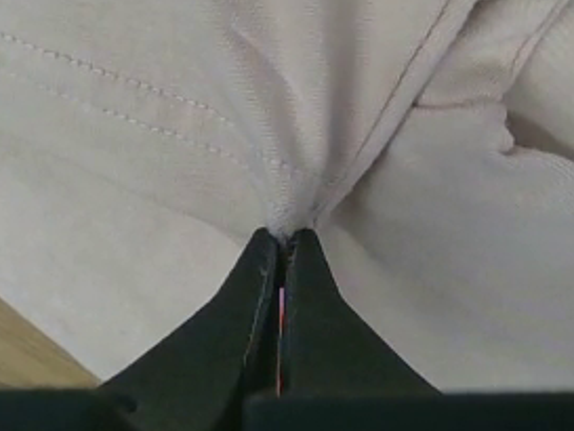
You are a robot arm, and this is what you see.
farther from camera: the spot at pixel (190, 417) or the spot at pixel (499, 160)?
The spot at pixel (499, 160)
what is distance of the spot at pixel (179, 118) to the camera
16 cm
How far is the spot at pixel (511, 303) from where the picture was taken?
16 cm
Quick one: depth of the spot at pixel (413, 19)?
14 cm
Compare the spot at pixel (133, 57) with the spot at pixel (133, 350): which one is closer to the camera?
The spot at pixel (133, 57)
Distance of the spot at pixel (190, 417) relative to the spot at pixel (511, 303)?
10 cm
